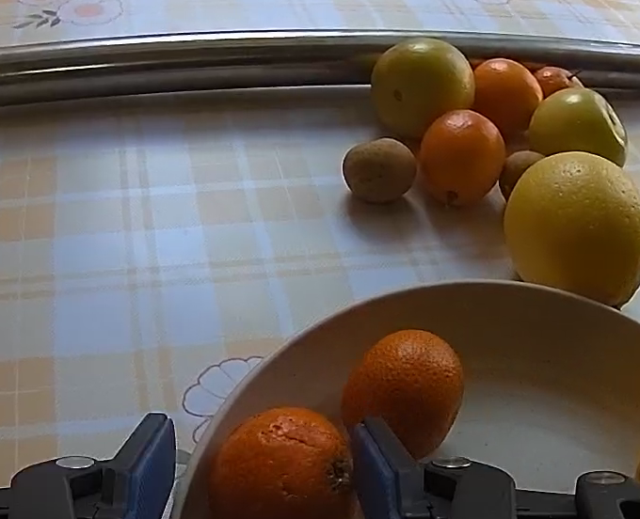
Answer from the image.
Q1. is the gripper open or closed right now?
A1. the gripper is open.

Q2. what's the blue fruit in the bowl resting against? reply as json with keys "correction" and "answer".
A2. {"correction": "the fruit in the bowl is orange, not blue", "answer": "the two orange fruits are next to each other in the bowl"}

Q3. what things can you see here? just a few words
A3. assorted fruit, a bowl, checked tablecloth, metal edge, gripper

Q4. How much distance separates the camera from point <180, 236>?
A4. approximately 262 mm

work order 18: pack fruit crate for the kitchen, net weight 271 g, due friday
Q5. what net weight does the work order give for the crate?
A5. the work order gives a net weight of 271 g.

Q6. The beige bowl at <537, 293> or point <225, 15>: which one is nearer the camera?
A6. the beige bowl at <537, 293>

